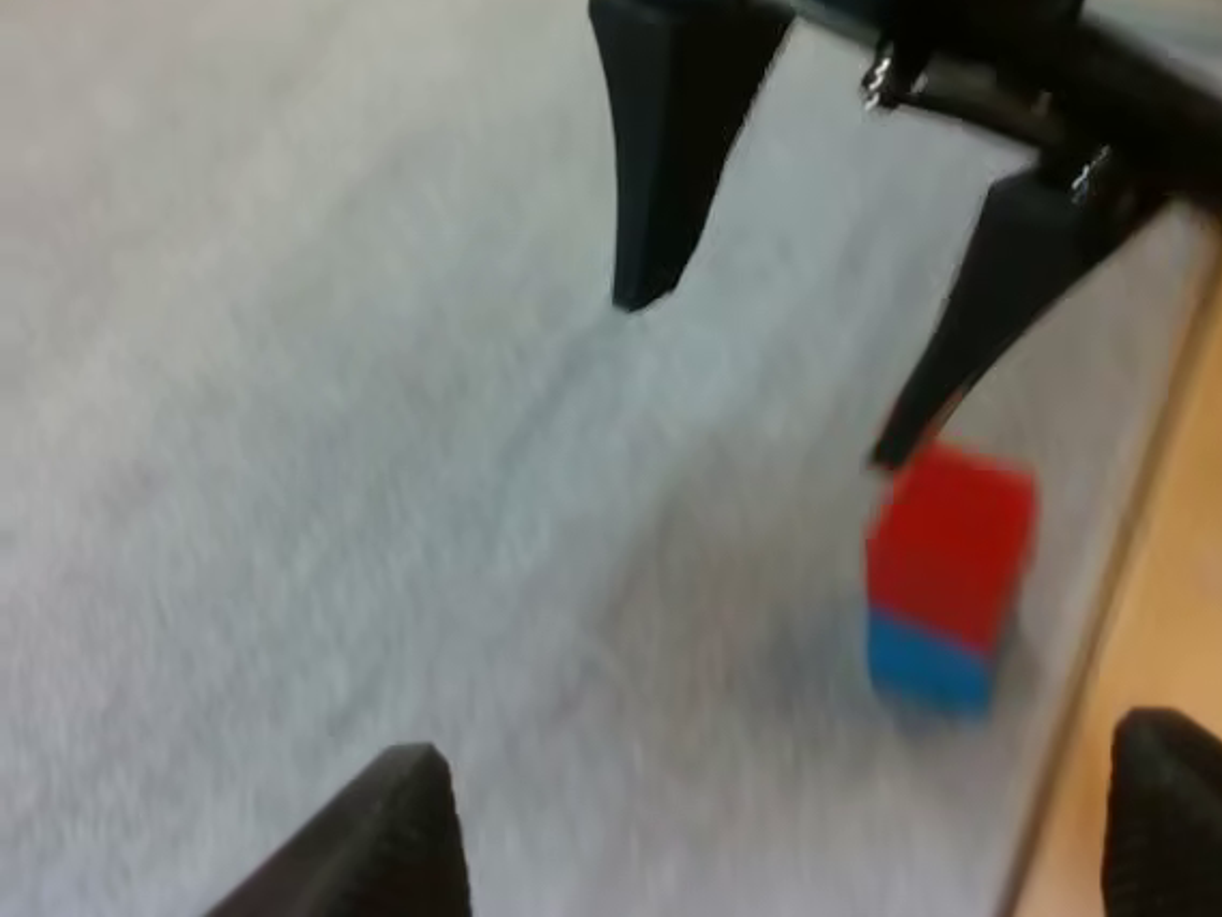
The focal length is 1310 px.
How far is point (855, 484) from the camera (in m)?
0.469
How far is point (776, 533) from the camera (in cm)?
45.9
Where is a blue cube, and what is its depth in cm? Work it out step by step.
Location: (930, 662)
Edges: (869, 647), (988, 697)
Span in the image = sqrt((988 - 869)^2 + (697 - 647)^2) = 129 px
Real span ≈ 3.8 cm
Distance from the camera = focal length * real span / span in the image = 1310 * 3.8 / 129 = 38.6 cm
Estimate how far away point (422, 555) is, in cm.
46.6
